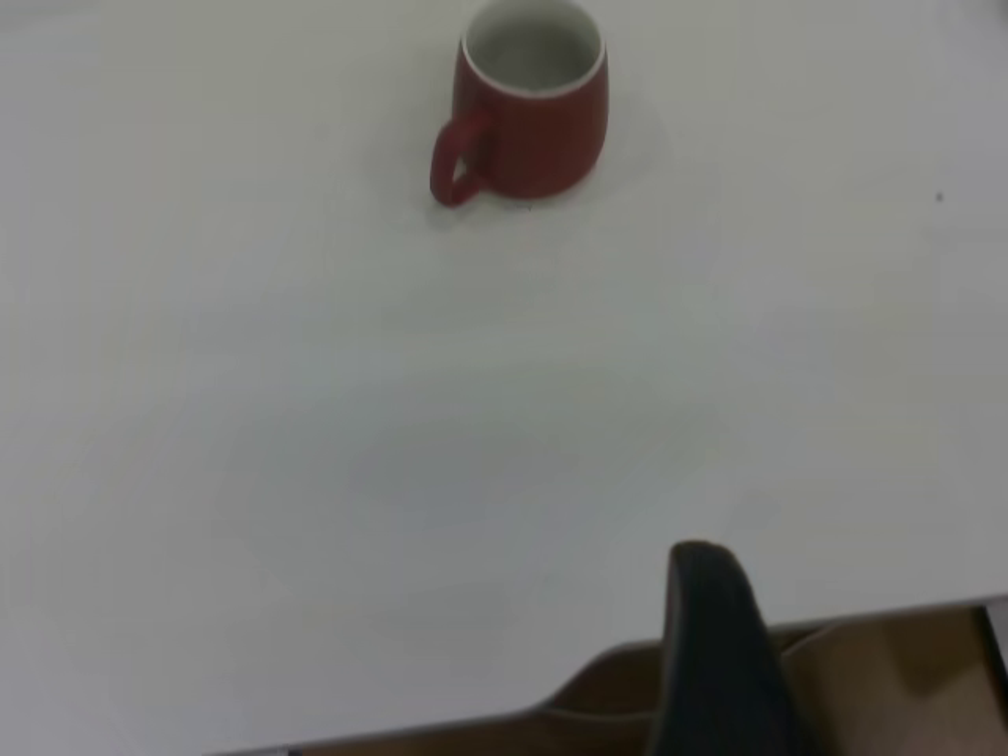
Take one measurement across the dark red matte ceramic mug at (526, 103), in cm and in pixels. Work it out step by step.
True size ~ 8.6 cm
Edge pixels: (454, 103), (607, 103)
Size in pixels = 607 - 454 = 153 px
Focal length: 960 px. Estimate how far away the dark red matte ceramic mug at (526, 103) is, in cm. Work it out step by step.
Depth = focal length * true size / size in pixels = 960 * 8.6 / 153 = 54.0 cm
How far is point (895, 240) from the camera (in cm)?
57.6
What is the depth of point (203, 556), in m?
0.480
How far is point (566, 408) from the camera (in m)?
0.521
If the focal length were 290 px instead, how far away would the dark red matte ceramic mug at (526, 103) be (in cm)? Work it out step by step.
Depth = focal length * true size / size in pixels = 290 * 8.6 / 153 = 16.3 cm
